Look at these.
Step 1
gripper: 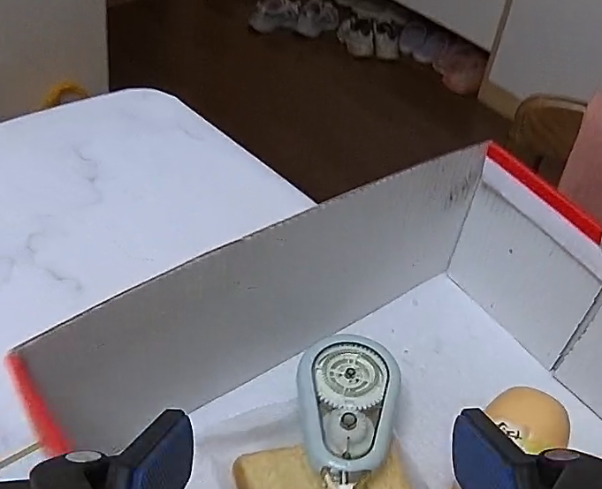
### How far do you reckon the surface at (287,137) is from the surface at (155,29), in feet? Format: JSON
{"estimate_ft": 2.6}

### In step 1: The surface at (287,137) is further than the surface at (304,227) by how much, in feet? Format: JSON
{"estimate_ft": 5.0}

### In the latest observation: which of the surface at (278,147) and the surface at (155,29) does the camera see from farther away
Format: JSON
{"estimate": "surface at (155,29)"}

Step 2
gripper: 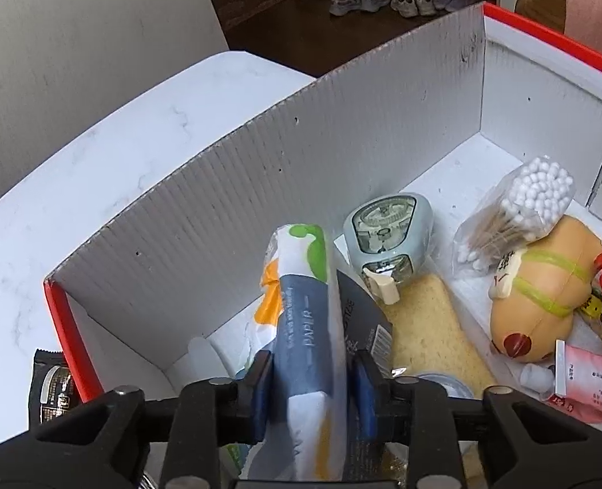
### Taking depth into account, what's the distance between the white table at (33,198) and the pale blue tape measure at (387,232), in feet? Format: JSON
{"estimate_ft": 1.2}

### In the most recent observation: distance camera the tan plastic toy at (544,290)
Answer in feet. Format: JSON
{"estimate_ft": 0.6}

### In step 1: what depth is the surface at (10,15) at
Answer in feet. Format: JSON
{"estimate_ft": 3.7}

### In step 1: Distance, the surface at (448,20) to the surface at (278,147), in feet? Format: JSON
{"estimate_ft": 2.6}

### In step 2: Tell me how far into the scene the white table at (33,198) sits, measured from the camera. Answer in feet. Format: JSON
{"estimate_ft": 1.3}

